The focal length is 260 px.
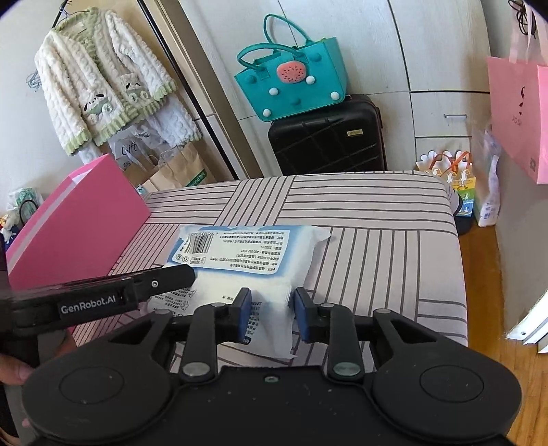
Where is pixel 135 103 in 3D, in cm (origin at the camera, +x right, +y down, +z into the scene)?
(-55.6, -55.2, 83.6)

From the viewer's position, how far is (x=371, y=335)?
0.292 feet

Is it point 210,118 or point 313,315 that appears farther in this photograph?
point 210,118

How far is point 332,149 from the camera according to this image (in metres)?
0.71

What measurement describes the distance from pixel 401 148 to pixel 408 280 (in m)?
0.88

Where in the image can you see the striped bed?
(376,247)

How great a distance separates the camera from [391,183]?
8.23 inches

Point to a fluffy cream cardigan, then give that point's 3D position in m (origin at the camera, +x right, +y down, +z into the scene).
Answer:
(102,75), at (-0.677, -0.652, 0.704)

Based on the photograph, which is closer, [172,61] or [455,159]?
[172,61]

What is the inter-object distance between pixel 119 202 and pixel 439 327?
0.35 m

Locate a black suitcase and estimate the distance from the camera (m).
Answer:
(328, 137), 0.684 m

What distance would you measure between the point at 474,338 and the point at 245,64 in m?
1.04

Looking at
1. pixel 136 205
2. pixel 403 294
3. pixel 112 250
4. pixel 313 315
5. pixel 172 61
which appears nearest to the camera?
pixel 313 315

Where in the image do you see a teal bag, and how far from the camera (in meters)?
[291, 79], 0.608 meters

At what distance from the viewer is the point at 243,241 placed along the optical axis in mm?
187

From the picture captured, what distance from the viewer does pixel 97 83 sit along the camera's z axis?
0.68 metres

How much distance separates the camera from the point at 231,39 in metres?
0.70

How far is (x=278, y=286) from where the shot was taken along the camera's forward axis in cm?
15.5

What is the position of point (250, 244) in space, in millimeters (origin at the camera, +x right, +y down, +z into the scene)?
(-14, 5, 182)

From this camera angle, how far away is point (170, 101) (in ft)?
3.28

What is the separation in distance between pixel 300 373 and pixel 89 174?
0.997 ft

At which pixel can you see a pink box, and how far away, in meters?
(79, 226), 0.233 meters
